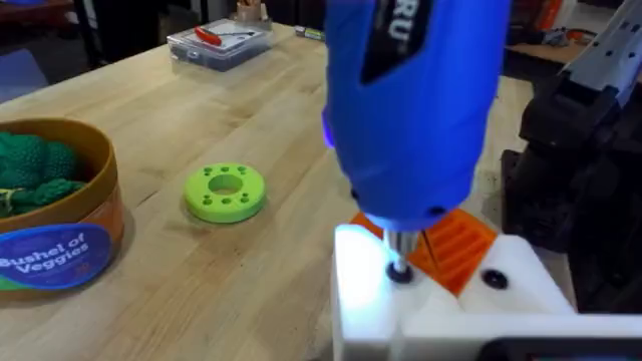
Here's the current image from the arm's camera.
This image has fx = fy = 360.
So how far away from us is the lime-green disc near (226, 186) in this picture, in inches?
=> The depth is 16.7 in.
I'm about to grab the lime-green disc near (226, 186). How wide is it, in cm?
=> Probably around 8.4 cm.
